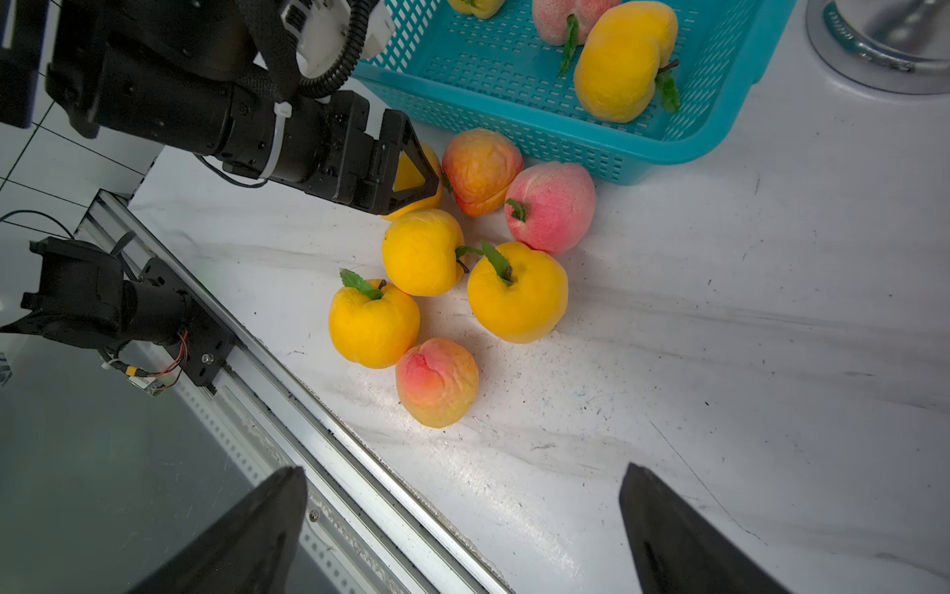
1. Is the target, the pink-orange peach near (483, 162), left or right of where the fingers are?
Looks like right.
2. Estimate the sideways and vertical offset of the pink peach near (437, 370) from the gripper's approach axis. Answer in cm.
Aligning the claw with the pink peach near (437, 370) in the gripper frame takes 2.2 cm to the left and 7.1 cm down.
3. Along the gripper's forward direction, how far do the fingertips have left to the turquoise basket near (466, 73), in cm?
That'd be 39.0 cm.
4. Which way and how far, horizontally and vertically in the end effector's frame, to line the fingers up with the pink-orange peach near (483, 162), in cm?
It's 1.4 cm to the right and 5.7 cm up.
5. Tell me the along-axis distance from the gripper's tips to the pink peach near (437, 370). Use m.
Roughly 0.140 m.
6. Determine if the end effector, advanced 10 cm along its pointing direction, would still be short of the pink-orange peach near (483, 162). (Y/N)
Y.
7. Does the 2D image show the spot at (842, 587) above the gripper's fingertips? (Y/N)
N.
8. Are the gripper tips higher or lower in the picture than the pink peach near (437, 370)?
The gripper tips are lower in the picture.
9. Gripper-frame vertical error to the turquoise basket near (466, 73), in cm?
In the gripper frame, the vertical correction needed to align with the turquoise basket near (466, 73) is 13.2 cm up.
